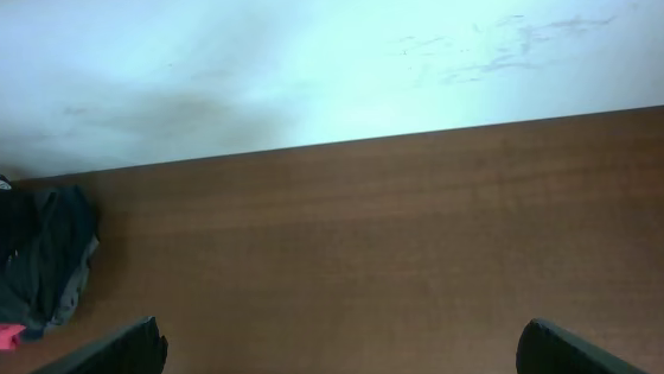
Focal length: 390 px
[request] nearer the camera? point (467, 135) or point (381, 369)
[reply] point (381, 369)
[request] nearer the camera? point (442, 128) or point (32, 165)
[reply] point (442, 128)
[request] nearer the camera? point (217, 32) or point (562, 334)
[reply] point (562, 334)
